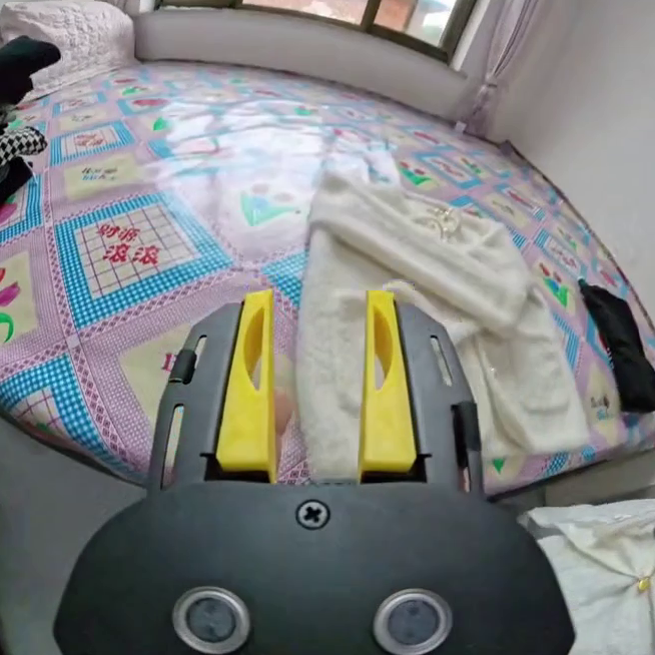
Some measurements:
Tell me the distance from the viewpoint to the spot at pixel (302, 145).
Answer:
about 65.0 cm
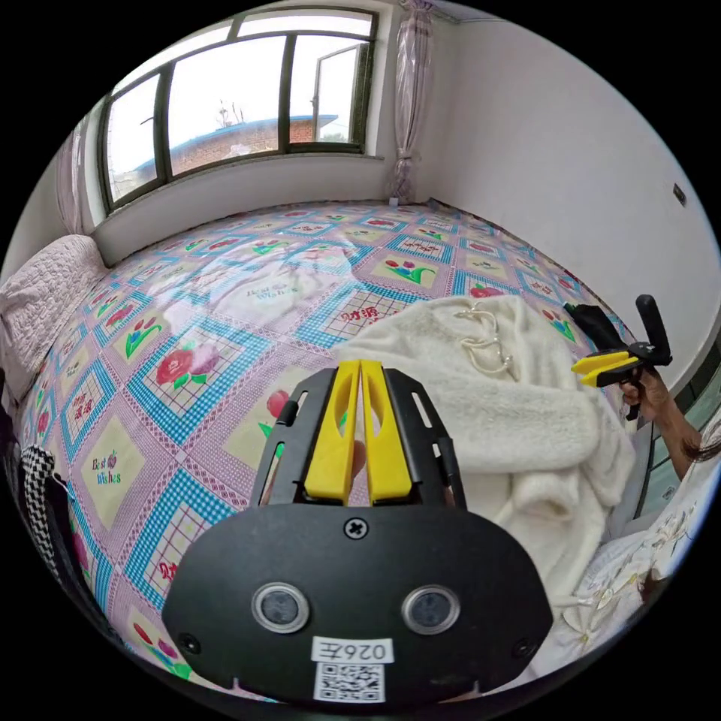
Tell me the distance from the viewpoint to the spot at pixel (541, 315).
Answer:
about 48.7 cm
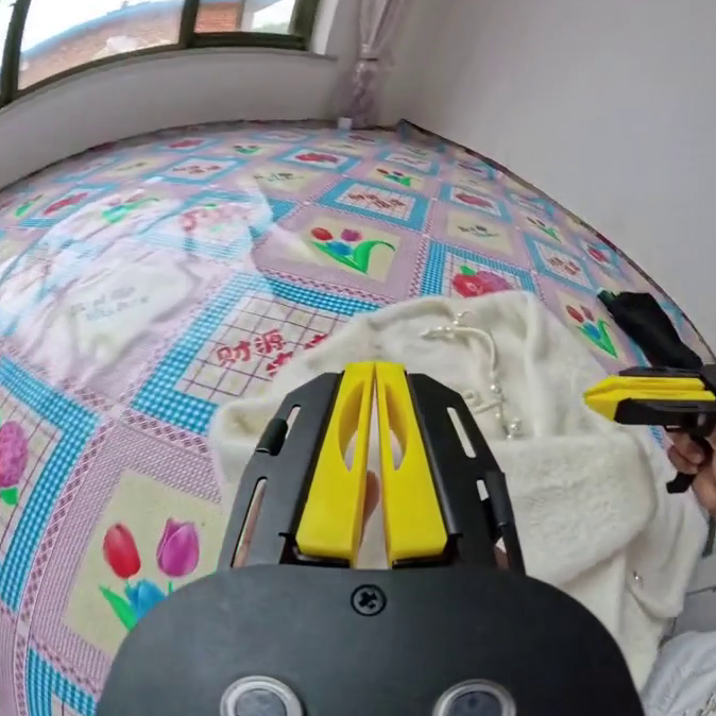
Tell me the distance from the viewpoint to the spot at pixel (372, 159).
Answer:
about 88.8 cm
